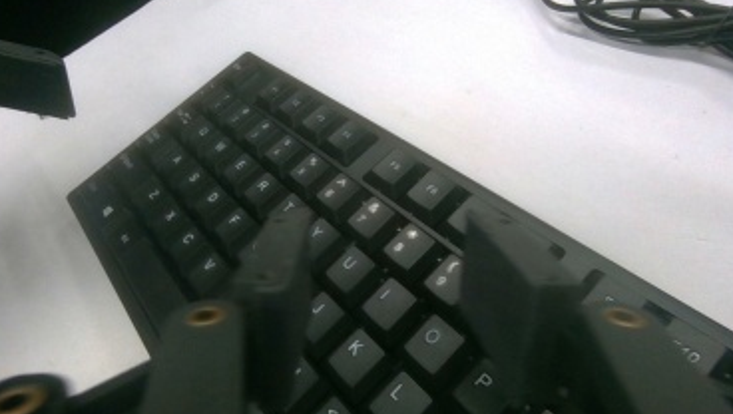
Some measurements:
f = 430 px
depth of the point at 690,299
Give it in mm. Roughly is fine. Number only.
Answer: 139
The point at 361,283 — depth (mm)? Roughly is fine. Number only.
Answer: 144
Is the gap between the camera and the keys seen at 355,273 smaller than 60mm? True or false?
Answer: False.
